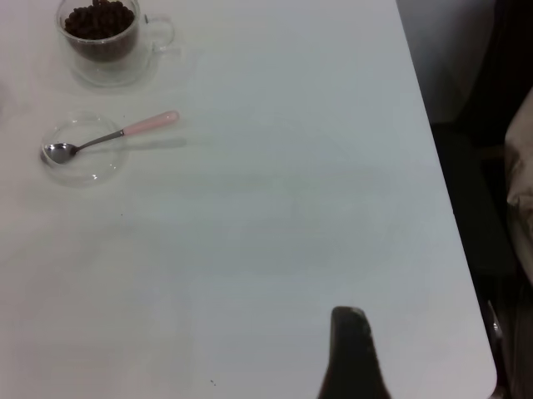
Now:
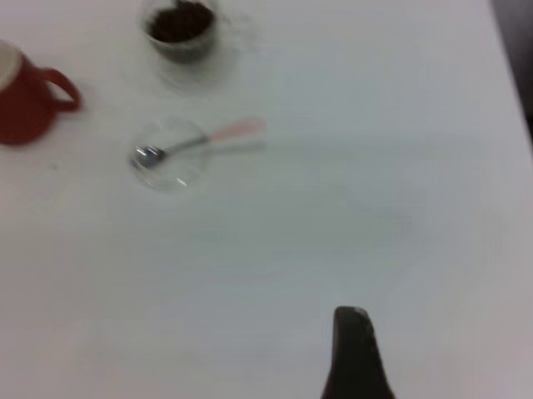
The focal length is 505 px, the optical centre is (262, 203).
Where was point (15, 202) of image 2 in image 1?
out of view
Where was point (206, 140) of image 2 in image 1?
[122, 134]
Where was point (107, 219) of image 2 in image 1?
[11, 213]
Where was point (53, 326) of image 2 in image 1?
out of view
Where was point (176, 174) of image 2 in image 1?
[88, 169]
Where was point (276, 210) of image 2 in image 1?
[191, 206]
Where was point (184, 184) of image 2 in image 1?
[97, 179]
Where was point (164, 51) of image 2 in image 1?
[79, 46]
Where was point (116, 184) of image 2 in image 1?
[23, 178]
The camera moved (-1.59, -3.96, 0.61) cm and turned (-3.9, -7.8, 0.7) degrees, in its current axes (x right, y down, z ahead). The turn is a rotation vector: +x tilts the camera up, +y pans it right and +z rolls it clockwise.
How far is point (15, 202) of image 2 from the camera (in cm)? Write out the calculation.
Same point in image 1: out of view, so can't triangulate
Estimated depth ≈ 54.6 cm
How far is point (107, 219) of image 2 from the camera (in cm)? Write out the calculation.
Same point in image 1: (11, 213)
Lens distortion: small
Corrected for the turn = (11, 213) rotated by (3.9, 7.8, -0.7) degrees = (92, 181)
Disparity in y = 181 − 219 = -38 px
Pixels from centre = 181 − 203 = -22 px
Depth = (focal length × move down − pixels from centre × move ahead) / disparity = (505 × (-3.96) − (-22) × 0.61) / (-38) = (-1999.8 − (-13.42)) / (-38) = -1986.38 / (-38) = 52.3 cm
